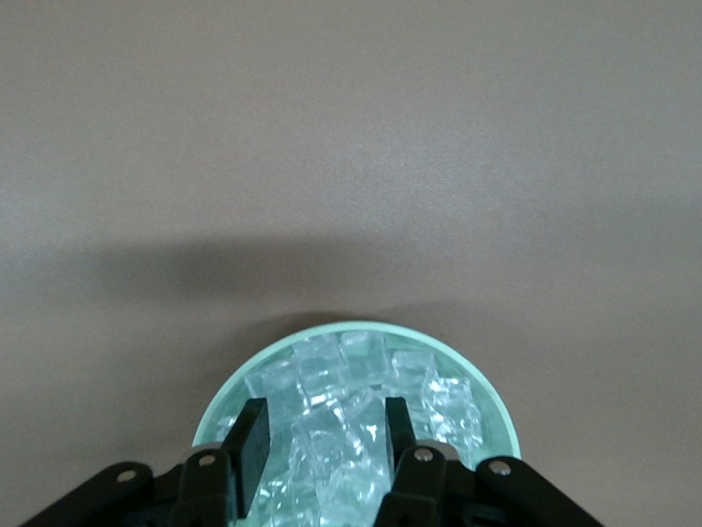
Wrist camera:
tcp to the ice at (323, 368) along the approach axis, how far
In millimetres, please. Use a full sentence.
In the pointing direction, the distance still to close between the jaws and the ice at (323, 368) is 10 millimetres.

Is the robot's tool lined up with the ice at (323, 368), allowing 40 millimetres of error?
yes

